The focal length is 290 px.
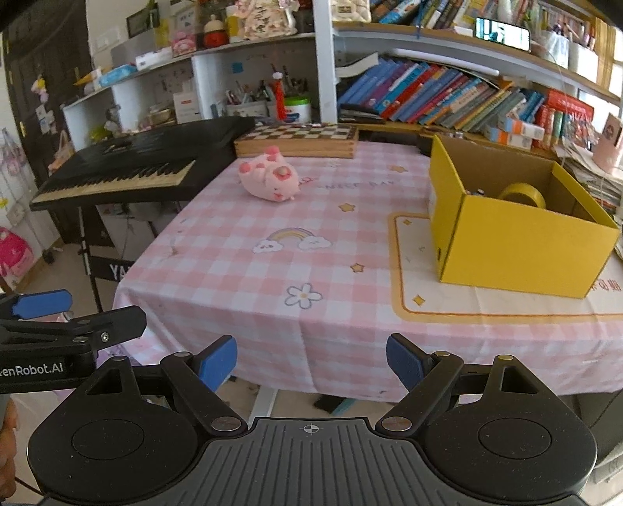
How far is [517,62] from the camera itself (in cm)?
52.7

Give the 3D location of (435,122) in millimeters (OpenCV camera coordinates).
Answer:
(359, -431, 723)

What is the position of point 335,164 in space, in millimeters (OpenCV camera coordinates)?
(47, -225, 598)

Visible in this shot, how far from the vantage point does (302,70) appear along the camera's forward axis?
33.04 inches

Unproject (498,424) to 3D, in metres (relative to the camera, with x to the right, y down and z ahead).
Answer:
(0.041, 0.035, 0.049)

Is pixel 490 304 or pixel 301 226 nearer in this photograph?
pixel 490 304

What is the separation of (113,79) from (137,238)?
2.467ft

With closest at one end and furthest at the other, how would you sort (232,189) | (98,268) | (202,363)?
(202,363)
(232,189)
(98,268)

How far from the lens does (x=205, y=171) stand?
58.4cm

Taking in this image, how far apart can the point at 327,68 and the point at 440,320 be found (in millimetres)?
655

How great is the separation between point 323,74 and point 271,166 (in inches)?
14.96

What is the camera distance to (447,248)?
29.2 centimetres

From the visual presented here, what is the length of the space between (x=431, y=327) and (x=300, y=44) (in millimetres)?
992

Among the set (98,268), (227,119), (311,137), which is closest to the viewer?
(311,137)

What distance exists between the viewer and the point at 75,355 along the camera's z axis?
0.082m

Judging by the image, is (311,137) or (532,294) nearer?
(532,294)

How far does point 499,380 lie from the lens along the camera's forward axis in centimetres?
6.6

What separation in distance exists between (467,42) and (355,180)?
0.519 metres

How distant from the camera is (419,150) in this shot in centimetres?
63.9

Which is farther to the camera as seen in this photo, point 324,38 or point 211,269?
point 324,38

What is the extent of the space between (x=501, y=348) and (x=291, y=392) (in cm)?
85.6

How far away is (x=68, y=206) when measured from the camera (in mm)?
680

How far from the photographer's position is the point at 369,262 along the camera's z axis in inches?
14.08
